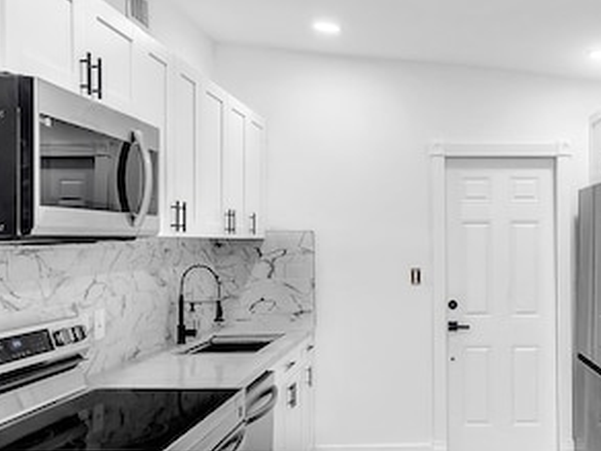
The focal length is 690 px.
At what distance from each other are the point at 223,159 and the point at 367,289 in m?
1.36

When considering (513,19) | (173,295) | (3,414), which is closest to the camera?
(3,414)

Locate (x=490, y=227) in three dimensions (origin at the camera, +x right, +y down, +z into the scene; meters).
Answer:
(1.26, 0.01, 4.38)

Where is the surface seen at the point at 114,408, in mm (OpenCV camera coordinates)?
(-607, 621, 2469)

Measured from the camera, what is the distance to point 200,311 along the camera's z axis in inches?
167

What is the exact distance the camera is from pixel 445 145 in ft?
14.3

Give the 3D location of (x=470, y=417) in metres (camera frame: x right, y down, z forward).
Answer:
(1.12, 1.27, 4.37)

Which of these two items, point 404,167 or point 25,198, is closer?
point 25,198

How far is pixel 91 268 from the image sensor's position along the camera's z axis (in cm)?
303

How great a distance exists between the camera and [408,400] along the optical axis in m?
4.38

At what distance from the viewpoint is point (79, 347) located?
2.73 m

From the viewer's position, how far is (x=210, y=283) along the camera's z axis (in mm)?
4420

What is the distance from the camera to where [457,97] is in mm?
4393

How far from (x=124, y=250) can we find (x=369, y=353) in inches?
70.8

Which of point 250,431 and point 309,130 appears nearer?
point 250,431

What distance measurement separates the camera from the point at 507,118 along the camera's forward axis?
4334mm

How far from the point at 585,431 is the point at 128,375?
2546mm

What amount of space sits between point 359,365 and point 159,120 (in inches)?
88.1

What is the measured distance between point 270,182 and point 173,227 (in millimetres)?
1613

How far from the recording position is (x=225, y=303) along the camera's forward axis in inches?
178

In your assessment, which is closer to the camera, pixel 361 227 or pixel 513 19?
pixel 513 19

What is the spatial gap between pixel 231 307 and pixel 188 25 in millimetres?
1723

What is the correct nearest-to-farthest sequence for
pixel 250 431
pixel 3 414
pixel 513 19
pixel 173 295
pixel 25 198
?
pixel 25 198
pixel 3 414
pixel 250 431
pixel 513 19
pixel 173 295
